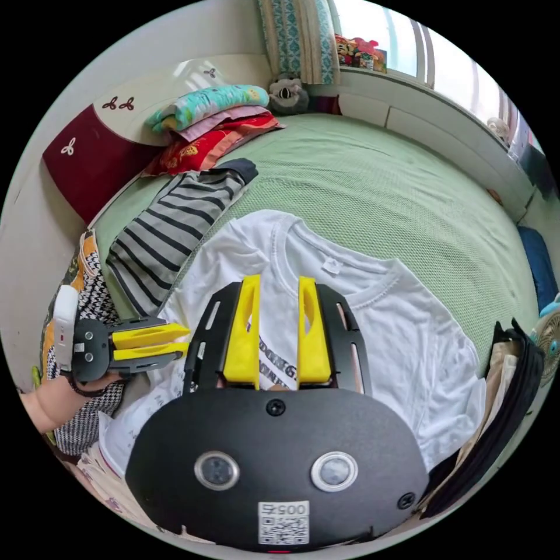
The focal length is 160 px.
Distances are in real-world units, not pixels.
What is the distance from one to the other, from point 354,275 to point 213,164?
641mm

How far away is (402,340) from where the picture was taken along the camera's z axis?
0.664 feet

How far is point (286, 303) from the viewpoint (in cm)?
24.8

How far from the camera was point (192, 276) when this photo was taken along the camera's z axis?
28.0 centimetres

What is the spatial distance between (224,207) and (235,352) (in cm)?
32.7

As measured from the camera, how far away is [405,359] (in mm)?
191

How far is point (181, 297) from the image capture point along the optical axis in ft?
0.872

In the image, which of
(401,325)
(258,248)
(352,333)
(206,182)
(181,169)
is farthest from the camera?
(181,169)

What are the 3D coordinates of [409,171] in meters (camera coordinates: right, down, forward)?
(0.492, -0.431, 0.425)

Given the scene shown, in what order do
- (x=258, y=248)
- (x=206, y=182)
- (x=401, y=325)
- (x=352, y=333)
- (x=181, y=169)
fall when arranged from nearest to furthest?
(x=352, y=333) < (x=401, y=325) < (x=258, y=248) < (x=206, y=182) < (x=181, y=169)

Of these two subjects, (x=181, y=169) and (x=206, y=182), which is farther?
(x=181, y=169)

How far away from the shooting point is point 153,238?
0.282 meters

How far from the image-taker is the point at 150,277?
269 millimetres

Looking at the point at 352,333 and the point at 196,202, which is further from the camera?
the point at 196,202

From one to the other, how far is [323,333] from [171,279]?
0.307 m

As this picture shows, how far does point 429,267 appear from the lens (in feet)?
0.811

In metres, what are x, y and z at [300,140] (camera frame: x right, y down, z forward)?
(0.084, -0.629, 0.555)

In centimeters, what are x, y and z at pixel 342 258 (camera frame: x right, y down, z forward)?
(10.5, -4.4, 26.8)

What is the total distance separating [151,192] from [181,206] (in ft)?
1.339

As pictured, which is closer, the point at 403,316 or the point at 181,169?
the point at 403,316

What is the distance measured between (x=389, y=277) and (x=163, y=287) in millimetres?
404

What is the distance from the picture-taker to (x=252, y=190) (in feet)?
1.228

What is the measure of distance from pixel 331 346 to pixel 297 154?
62.8 cm
